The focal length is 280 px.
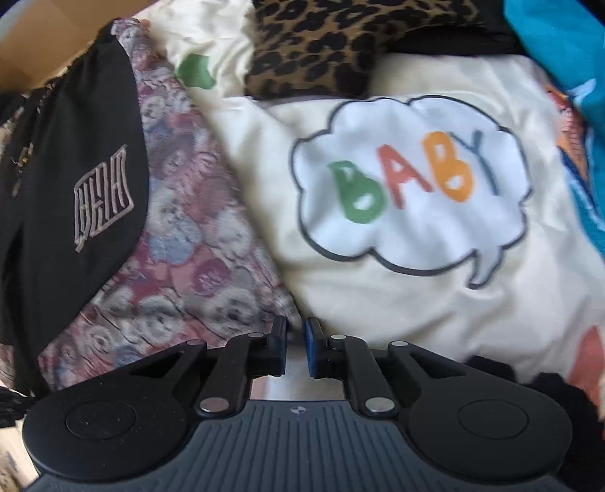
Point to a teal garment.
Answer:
[560, 45]

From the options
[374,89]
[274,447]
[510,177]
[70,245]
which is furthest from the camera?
[70,245]

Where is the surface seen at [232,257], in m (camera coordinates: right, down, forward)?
(-0.041, 0.000, 0.169)

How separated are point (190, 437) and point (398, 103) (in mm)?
209

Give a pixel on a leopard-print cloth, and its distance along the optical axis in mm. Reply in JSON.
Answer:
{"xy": [333, 42], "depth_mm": 162}

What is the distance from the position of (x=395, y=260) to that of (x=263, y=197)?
0.09 meters

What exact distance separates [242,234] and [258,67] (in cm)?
13.3

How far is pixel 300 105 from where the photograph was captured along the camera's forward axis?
0.600 feet

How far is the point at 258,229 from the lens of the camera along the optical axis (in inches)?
6.85

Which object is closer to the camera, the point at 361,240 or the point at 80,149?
the point at 361,240

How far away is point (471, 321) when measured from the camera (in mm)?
136

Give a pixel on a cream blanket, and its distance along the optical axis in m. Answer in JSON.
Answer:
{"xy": [378, 303], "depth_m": 0.159}

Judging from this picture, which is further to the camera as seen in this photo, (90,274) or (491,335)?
(90,274)

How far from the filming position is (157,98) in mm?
195

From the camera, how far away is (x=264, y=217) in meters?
0.18

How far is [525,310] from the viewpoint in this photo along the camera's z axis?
13.6 centimetres

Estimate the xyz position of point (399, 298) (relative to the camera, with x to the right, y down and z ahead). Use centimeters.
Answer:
(5.8, 2.4, 15.7)

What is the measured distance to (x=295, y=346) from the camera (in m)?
0.14

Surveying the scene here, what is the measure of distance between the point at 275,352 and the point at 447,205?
139mm

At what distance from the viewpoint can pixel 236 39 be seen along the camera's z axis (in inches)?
7.94
